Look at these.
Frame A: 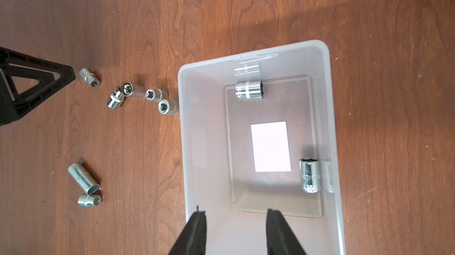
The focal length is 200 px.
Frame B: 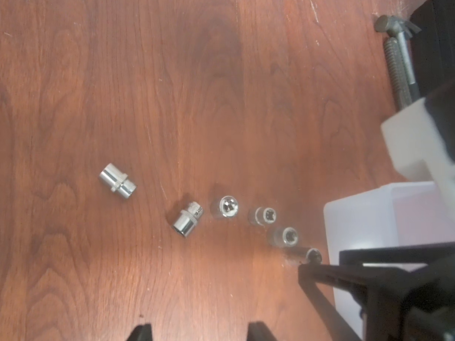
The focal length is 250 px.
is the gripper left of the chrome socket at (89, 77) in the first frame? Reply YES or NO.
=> NO
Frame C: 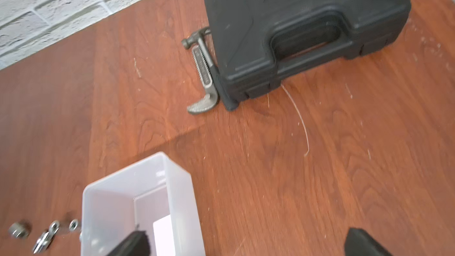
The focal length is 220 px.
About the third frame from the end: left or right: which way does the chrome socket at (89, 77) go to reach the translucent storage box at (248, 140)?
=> right
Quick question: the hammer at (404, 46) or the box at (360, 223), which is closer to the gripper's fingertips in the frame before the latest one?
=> the box
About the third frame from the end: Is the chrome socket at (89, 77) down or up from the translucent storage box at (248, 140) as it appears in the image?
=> up
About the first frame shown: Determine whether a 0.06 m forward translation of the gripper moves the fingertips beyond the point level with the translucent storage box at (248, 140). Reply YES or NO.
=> NO
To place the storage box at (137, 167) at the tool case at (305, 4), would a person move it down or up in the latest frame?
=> up
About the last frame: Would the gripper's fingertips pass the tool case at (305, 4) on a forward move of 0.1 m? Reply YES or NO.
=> NO
